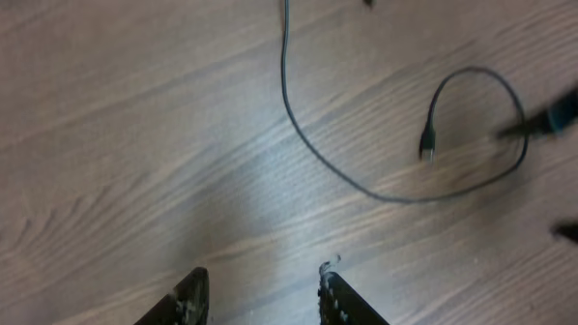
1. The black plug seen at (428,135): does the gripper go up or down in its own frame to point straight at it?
down
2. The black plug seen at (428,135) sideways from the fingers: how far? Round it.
8 inches to the right
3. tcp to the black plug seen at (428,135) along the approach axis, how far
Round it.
12 inches
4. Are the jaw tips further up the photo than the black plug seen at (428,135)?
no
